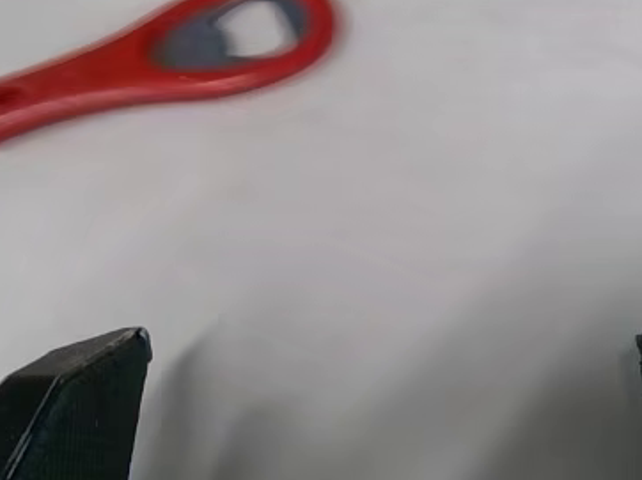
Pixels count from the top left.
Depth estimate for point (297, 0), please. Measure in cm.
18.0 centimeters.
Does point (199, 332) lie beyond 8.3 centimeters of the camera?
Yes.
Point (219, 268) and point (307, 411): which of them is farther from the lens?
Point (219, 268).
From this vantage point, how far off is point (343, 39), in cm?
16.8 centimeters.
